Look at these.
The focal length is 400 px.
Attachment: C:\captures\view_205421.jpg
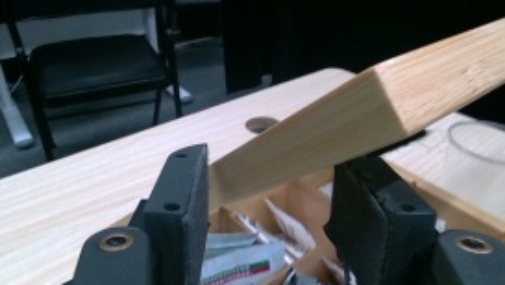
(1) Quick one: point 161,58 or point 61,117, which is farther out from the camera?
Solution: Point 61,117.
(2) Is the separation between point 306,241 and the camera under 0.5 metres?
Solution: Yes.
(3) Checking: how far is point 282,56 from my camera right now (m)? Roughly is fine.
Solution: 1.7 metres.
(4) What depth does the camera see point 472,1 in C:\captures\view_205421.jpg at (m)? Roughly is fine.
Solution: 1.0 metres.
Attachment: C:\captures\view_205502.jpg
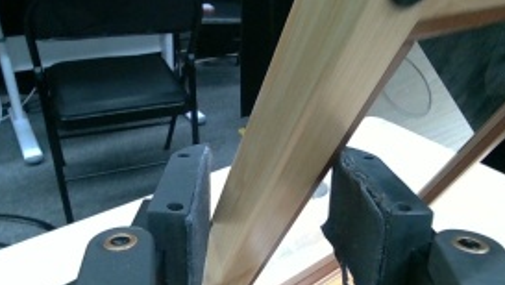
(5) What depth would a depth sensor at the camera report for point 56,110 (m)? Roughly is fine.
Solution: 1.1 metres.
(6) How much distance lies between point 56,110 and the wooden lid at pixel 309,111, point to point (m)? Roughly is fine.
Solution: 1.2 metres.
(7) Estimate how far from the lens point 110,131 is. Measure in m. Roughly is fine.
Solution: 1.8 metres.
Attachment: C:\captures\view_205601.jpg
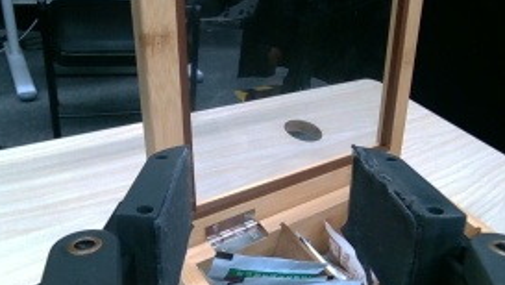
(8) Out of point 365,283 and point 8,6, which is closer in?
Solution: Point 365,283.
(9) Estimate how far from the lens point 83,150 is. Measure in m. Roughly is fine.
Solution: 0.4 metres.
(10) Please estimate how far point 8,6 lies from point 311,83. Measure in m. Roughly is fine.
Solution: 1.8 metres.
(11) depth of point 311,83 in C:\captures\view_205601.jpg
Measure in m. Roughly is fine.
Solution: 0.3 metres.
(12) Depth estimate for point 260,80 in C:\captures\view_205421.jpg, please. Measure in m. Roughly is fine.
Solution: 1.8 metres.
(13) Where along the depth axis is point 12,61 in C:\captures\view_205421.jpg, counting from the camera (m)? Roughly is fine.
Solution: 1.9 metres.
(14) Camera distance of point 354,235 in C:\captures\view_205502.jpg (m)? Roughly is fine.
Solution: 0.1 metres.
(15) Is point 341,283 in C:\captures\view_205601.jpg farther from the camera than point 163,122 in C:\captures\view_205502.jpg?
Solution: No.
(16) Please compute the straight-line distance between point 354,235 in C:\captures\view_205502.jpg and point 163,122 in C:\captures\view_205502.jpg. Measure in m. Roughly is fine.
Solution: 1.9 metres.
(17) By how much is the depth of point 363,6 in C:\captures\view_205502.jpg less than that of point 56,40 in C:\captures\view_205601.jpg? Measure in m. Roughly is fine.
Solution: 1.0 metres.
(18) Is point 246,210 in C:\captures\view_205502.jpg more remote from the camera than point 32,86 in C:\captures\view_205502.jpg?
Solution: No.
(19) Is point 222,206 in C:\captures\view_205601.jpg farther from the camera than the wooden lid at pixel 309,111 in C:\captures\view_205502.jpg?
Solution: Yes.
